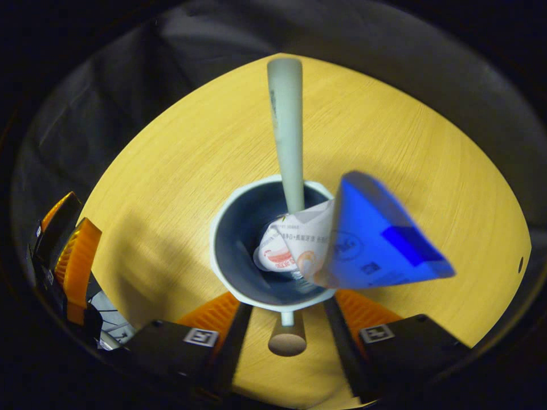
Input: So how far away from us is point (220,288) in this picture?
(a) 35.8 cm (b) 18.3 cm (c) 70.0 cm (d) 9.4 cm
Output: b
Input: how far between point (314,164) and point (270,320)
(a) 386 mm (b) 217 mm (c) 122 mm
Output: b
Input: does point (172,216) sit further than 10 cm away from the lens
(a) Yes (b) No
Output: a
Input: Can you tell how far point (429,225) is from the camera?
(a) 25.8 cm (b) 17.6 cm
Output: b
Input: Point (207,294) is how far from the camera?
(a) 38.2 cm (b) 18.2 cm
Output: b
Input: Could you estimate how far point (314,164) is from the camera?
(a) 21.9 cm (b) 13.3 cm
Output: a
